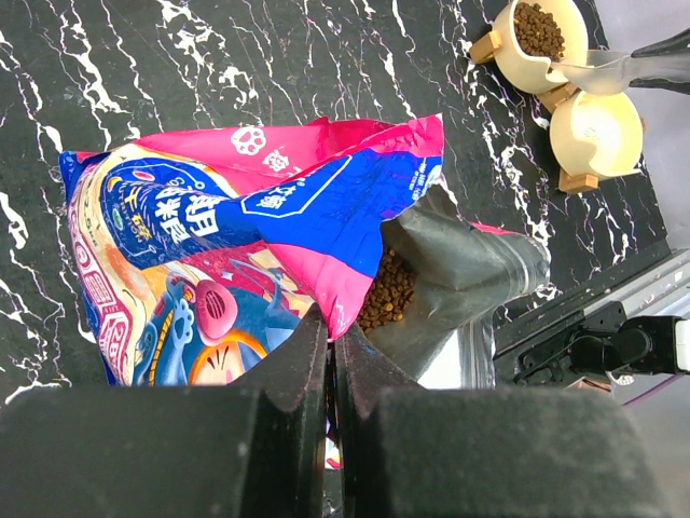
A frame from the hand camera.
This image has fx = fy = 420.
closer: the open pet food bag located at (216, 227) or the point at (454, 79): the open pet food bag located at (216, 227)
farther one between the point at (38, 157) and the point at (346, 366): the point at (38, 157)
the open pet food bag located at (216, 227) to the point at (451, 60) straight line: 0.494m
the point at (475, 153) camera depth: 0.548m
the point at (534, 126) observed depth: 0.583m
